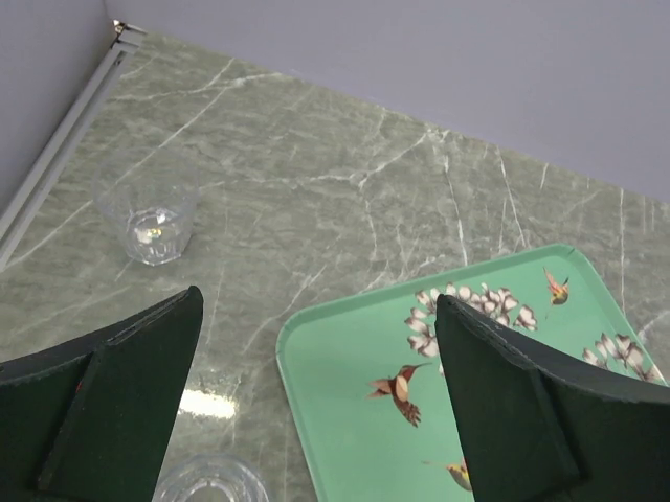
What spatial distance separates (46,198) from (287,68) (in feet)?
1.141

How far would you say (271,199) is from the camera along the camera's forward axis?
477 millimetres

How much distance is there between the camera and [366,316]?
43.9cm

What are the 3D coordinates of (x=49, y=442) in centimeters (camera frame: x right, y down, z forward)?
(-5.0, 3.4, 7.2)

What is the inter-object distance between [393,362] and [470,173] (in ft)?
1.044

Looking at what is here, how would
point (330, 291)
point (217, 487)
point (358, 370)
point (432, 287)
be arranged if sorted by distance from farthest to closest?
point (432, 287) → point (330, 291) → point (358, 370) → point (217, 487)

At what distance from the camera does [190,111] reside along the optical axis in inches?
19.80

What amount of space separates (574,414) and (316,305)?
13.99 inches

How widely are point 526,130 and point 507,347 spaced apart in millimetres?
617

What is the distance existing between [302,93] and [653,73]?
1.493 ft

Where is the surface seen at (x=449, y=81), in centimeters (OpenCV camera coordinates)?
(16.0, -23.8, 56.1)

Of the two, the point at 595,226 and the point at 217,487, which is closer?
the point at 217,487

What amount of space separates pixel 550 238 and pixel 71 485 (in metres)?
0.619

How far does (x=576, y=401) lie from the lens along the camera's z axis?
0.062 metres

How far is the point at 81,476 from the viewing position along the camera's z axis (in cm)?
8.1

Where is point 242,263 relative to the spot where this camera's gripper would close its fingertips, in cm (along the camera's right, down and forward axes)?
(-9.0, -0.8, 28.1)

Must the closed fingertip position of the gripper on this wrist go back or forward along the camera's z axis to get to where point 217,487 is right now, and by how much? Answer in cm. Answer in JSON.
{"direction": "forward", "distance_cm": 18.4}

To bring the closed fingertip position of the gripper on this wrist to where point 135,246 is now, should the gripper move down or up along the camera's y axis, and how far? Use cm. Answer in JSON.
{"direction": "up", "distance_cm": 2.5}

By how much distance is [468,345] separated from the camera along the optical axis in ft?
0.370

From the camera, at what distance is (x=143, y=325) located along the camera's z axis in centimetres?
10.7

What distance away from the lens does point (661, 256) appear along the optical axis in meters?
0.630

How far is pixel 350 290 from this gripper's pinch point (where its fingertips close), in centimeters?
30.4

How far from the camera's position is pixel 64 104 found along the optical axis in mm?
469

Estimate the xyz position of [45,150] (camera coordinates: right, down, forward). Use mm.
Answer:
(-304, -110, 428)

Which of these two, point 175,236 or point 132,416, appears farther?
point 175,236

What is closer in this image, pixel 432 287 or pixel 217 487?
pixel 217 487

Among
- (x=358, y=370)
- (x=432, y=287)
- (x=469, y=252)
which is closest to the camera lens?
(x=358, y=370)
